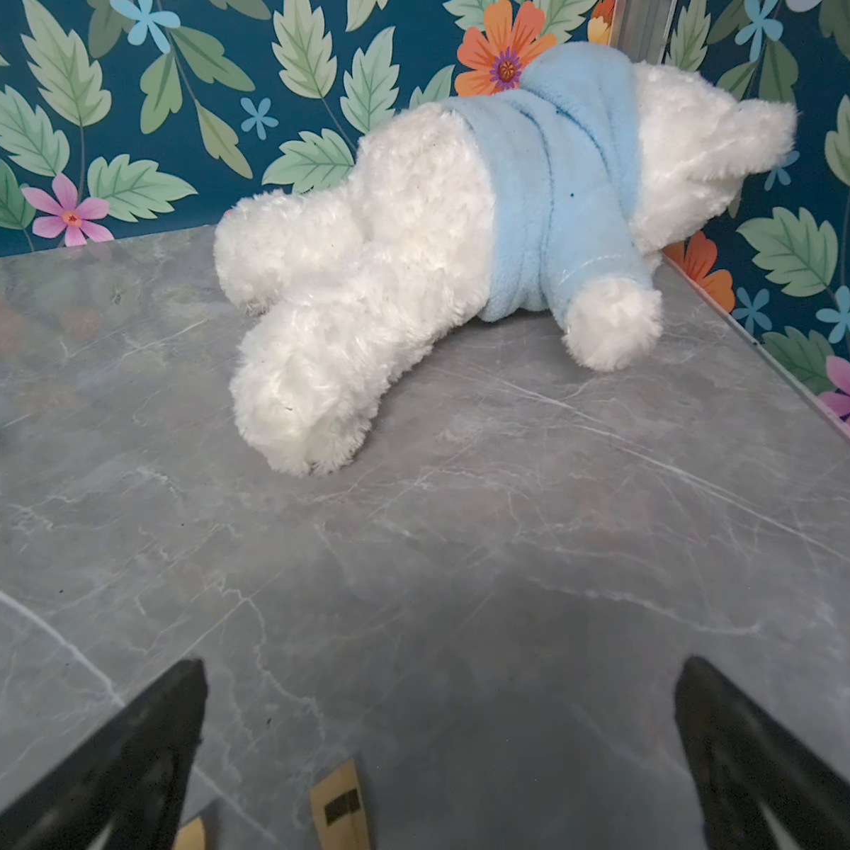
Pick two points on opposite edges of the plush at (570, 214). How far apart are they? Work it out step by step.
Real span ≈ 27.0 cm
Endpoints: (239, 357), (796, 118)
Apparent span = √((796 − 239)² + (357 − 118)²) = 606 px
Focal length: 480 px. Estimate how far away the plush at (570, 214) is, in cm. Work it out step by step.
Depth = focal length × real span ÷ apparent span = 480 × 27.0 ÷ 606 = 21.4 cm
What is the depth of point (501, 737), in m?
0.156
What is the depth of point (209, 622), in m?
0.182
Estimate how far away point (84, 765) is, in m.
0.071
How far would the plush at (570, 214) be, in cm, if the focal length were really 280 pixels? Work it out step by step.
Depth = focal length × real span ÷ apparent span = 280 × 27.0 ÷ 606 = 12.5 cm
